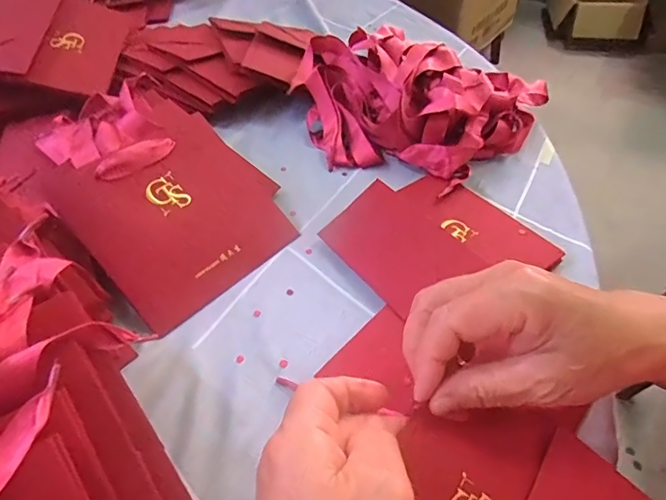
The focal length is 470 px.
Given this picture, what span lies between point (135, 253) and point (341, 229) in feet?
0.52

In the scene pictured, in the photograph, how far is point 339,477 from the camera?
0.552 feet

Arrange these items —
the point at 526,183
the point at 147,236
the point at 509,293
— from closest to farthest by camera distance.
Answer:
the point at 509,293, the point at 147,236, the point at 526,183

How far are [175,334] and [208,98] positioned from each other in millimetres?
285

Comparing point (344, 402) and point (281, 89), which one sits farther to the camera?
point (281, 89)

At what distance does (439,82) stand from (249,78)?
0.663ft

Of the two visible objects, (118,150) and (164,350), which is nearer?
(164,350)

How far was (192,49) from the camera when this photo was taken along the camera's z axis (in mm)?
537

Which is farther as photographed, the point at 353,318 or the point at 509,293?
the point at 353,318

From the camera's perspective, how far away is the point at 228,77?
0.51m

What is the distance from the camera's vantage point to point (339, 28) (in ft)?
2.27

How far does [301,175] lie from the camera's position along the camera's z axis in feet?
1.50

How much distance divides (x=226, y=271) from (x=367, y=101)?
0.816 ft

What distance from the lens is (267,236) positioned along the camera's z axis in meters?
0.39

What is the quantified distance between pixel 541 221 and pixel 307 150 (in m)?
0.23

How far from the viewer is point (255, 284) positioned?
0.36 metres

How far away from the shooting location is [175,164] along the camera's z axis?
38.1 centimetres

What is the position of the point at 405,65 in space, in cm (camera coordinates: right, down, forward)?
(7.2, -18.1, 46.1)

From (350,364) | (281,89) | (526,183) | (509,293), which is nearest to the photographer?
(509,293)

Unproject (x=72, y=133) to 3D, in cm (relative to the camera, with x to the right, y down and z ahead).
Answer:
(-22.8, -10.2, 41.0)

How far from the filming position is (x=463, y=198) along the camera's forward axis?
40.4 cm

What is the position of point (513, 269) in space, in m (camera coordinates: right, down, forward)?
(0.087, 0.010, 0.227)

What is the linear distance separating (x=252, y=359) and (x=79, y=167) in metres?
0.20
